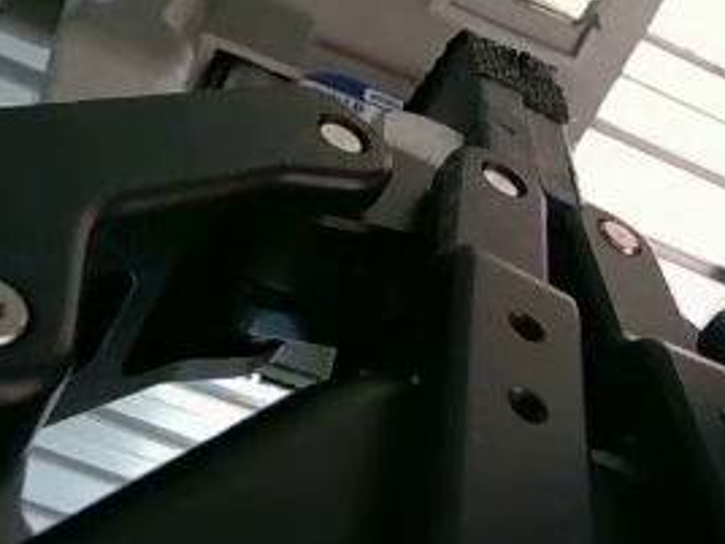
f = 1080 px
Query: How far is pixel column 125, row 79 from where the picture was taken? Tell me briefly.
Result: Seen from the camera, pixel column 125, row 79 lies at a depth of 23.7 cm.
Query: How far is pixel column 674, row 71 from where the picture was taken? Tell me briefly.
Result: Seen from the camera, pixel column 674, row 71 lies at a depth of 38.1 cm.
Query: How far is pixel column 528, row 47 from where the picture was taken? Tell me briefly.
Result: Seen from the camera, pixel column 528, row 47 lies at a depth of 36.0 cm.
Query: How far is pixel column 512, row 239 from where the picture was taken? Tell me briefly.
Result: Seen from the camera, pixel column 512, row 239 lies at a depth of 11.6 cm.
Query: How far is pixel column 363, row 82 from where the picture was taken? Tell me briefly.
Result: Seen from the camera, pixel column 363, row 82 lies at a depth of 36.8 cm.
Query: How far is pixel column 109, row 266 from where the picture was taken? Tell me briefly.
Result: Seen from the camera, pixel column 109, row 266 lies at a depth of 9.6 cm.
